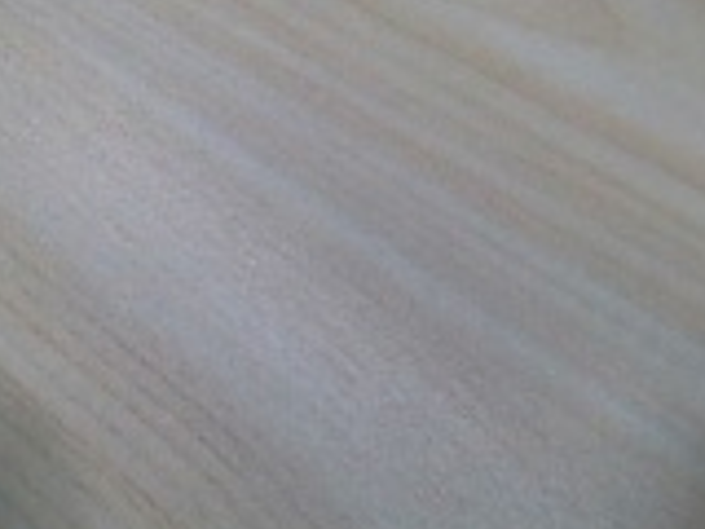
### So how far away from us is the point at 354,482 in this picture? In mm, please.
The depth is 101 millimetres.

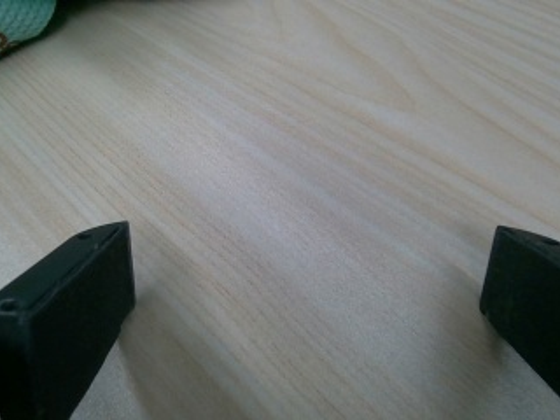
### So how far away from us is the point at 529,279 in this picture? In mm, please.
The depth is 74 millimetres.

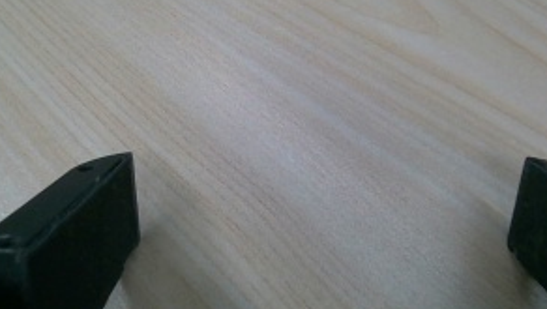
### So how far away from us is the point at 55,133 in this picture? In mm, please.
The depth is 114 millimetres.

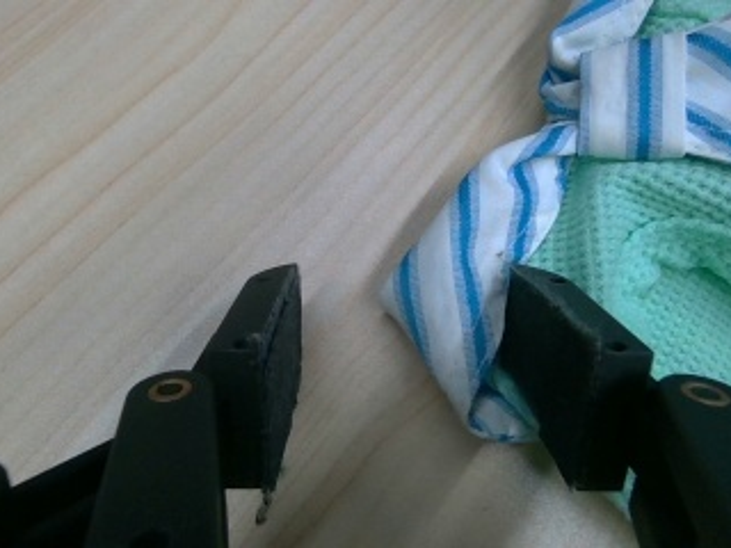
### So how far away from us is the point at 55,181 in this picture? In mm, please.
The depth is 125 millimetres.

